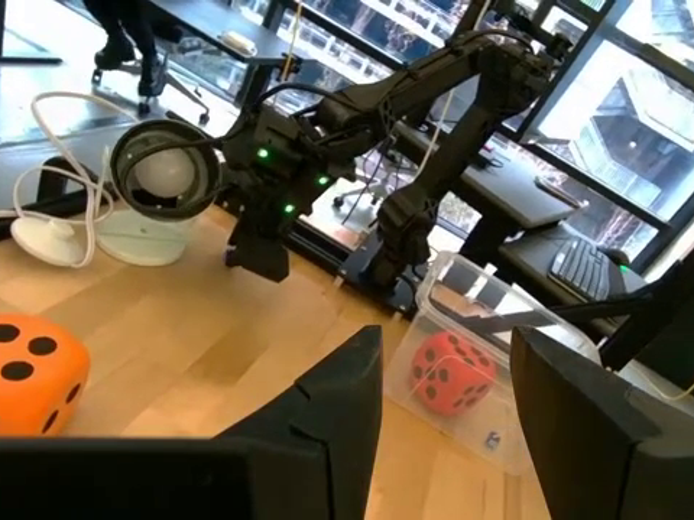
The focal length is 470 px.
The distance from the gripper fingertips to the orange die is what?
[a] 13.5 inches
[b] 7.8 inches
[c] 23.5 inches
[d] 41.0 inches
a
